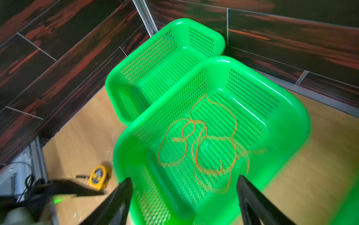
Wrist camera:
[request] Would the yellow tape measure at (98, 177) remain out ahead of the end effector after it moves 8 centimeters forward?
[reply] Yes.
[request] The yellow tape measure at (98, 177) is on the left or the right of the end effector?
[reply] left
